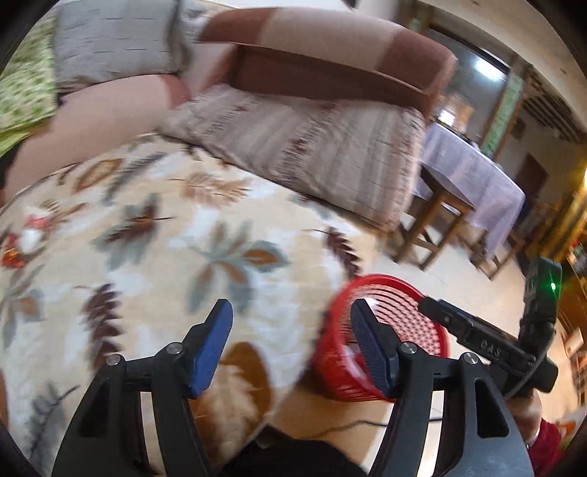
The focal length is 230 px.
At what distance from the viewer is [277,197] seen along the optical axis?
1.451 feet

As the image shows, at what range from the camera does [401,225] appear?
1.13m

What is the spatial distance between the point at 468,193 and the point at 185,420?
1.86 metres

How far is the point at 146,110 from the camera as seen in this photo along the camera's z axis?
505 millimetres

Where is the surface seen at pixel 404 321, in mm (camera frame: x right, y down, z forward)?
(205, 140, 358)

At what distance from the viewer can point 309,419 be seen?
1.002 ft

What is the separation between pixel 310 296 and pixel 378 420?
31.0 centimetres

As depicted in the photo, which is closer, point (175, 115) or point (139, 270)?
point (139, 270)

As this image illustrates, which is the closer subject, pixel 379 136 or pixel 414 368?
pixel 414 368

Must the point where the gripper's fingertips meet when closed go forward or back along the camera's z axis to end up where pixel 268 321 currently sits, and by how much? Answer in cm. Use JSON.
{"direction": "forward", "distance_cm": 12.6}

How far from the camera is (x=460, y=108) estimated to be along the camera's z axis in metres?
3.23

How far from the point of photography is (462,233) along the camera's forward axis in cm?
181.1

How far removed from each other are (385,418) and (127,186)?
697 millimetres

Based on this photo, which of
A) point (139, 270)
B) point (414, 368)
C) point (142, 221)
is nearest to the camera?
point (414, 368)

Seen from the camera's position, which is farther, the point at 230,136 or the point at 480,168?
the point at 480,168

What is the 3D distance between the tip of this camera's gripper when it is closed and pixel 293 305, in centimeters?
15.9

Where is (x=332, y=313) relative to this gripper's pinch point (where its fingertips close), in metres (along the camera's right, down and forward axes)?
(0.052, 0.052, 0.145)

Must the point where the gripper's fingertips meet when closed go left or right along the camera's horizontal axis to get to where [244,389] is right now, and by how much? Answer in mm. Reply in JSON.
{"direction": "left", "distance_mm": 49}

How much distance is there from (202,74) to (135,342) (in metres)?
0.86

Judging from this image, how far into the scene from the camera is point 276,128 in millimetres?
533

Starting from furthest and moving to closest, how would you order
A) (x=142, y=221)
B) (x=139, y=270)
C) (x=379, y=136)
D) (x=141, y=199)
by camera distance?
1. (x=379, y=136)
2. (x=141, y=199)
3. (x=142, y=221)
4. (x=139, y=270)

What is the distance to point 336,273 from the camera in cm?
34.8

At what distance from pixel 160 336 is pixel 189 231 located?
17.3cm

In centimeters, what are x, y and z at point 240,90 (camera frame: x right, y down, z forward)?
(-19.3, -58.0, 68.7)

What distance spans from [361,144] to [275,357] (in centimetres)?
44.4

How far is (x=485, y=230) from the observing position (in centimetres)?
137.7

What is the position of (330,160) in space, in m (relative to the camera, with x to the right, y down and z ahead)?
(0.083, -0.181, 0.459)
